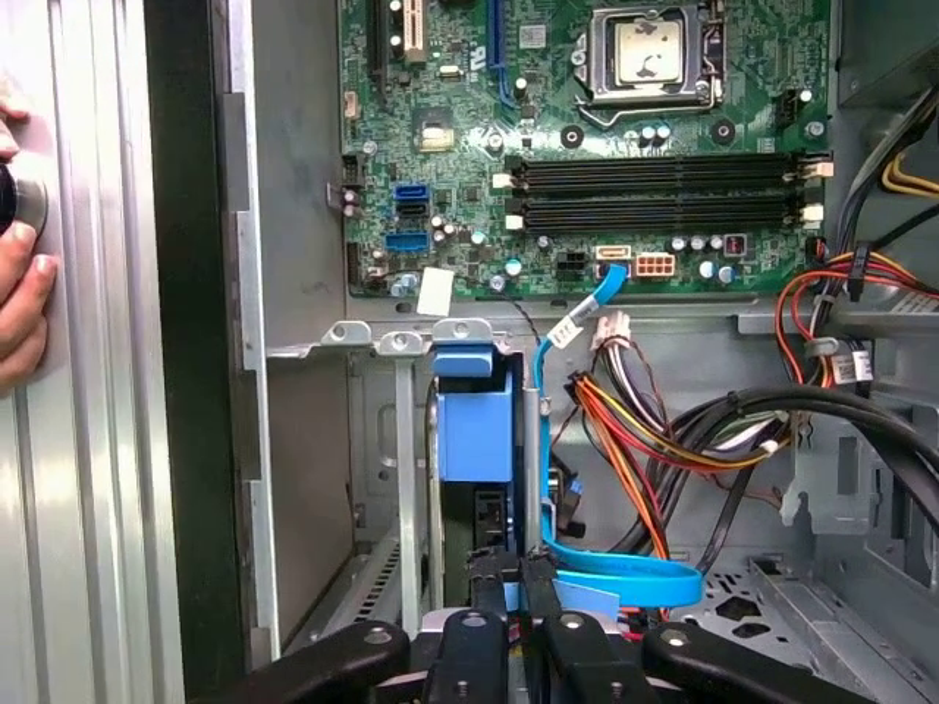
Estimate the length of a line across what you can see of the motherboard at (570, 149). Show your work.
Actual size ≈ 24.7 cm
Opposite edges: (344, 149), (826, 149)
Size in the image = 826 − 344 = 482 px
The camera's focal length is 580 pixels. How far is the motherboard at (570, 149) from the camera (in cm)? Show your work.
Depth = focal length × actual size ÷ size in the image = 580 × 24.7 ÷ 482 = 29.7 cm
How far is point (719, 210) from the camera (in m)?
0.29
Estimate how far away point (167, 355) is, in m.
0.16
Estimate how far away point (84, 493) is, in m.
0.36
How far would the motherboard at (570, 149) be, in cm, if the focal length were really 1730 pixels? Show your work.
Depth = focal length × actual size ÷ size in the image = 1730 × 24.7 ÷ 482 = 88.7 cm
